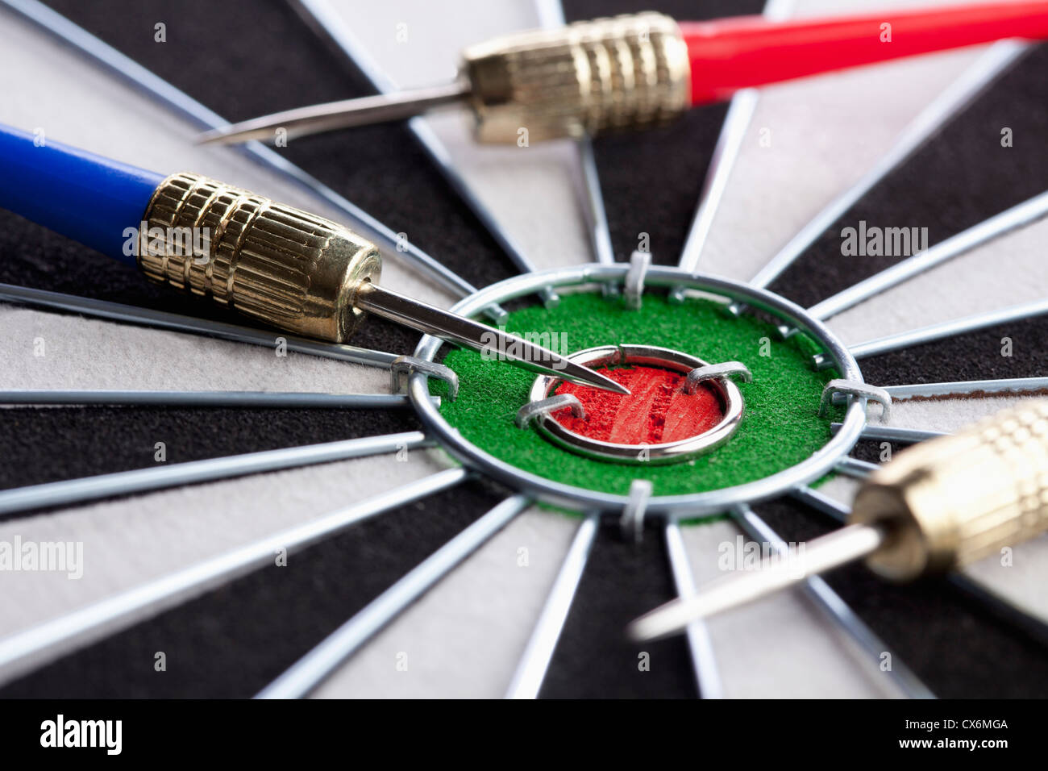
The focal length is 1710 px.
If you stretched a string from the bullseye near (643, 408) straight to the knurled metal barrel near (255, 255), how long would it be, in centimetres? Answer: 2.9
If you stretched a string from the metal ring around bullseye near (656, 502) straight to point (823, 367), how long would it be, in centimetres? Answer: 2.2
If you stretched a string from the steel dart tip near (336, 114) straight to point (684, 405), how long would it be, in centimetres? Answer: 3.6
